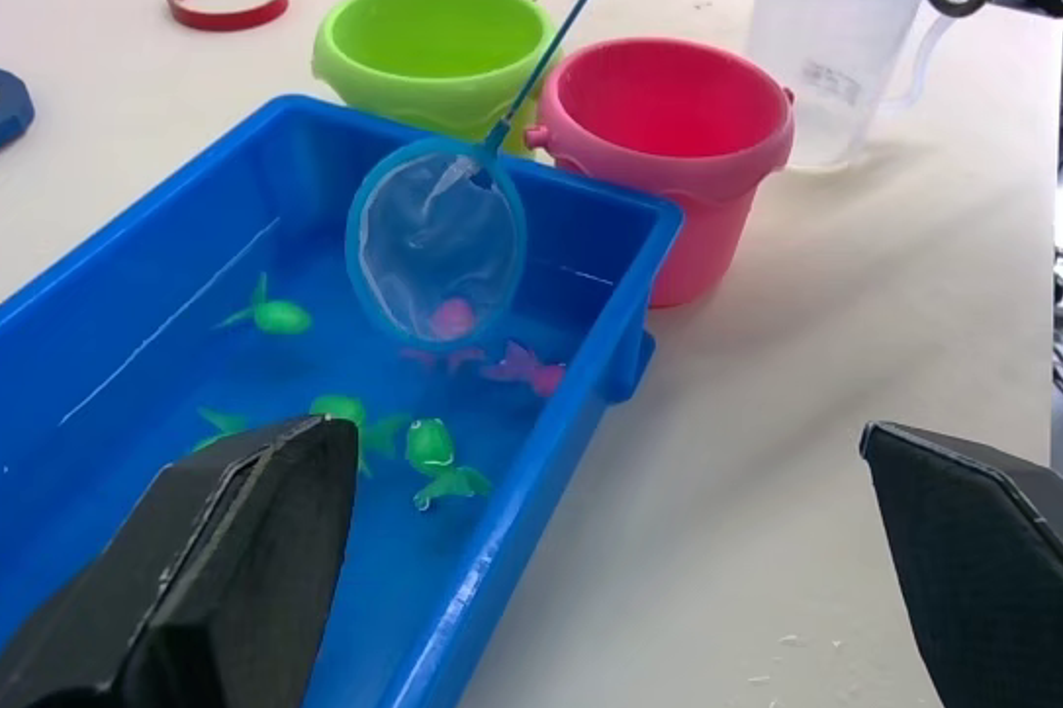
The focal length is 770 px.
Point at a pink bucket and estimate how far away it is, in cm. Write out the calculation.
Location: (682, 122)
Edge pixels: (599, 43), (741, 227)
Size in the image = √((741 - 599)² + (227 - 43)²) = 232 px
Physical size ≈ 11.2 cm
Distance from the camera = focal length · physical size / size in the image = 770 · 11.2 / 232 = 37.2 cm
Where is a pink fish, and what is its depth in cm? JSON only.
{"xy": [521, 366], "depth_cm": 33.5}
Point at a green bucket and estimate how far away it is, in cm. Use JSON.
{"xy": [461, 83], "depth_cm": 34.4}
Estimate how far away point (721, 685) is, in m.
0.264
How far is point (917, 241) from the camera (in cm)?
44.9
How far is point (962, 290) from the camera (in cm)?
42.0
